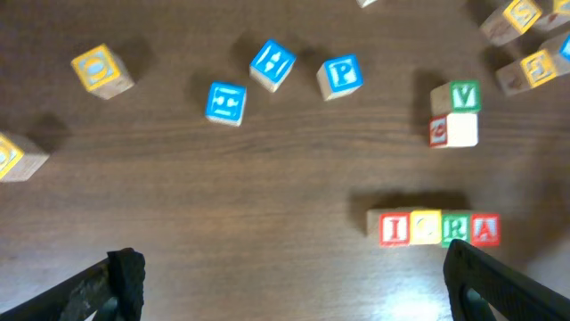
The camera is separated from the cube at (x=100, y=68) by 0.245 m.
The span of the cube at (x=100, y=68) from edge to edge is 0.037 m.
